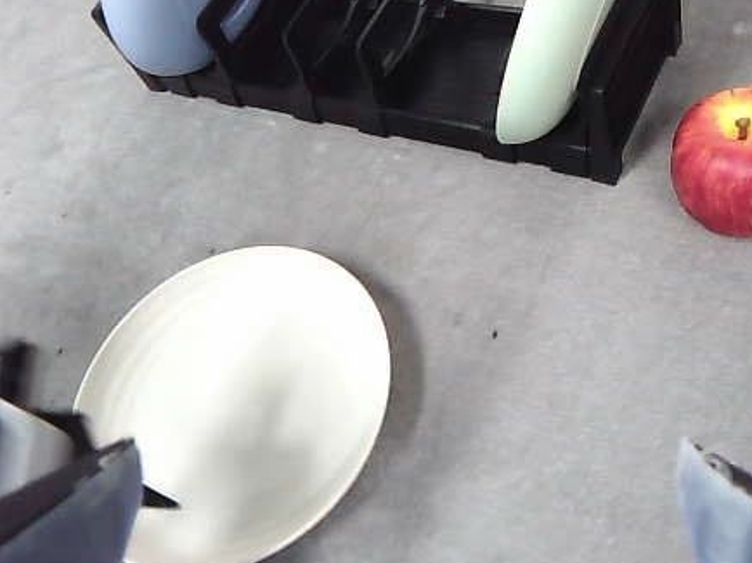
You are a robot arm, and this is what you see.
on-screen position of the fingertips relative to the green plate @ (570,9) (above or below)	below
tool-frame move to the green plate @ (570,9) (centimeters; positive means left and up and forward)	[-6.4, 7.1, 25.4]
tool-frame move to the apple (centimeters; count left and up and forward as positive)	[-15.4, 0.3, 26.0]
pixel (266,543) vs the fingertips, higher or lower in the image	lower
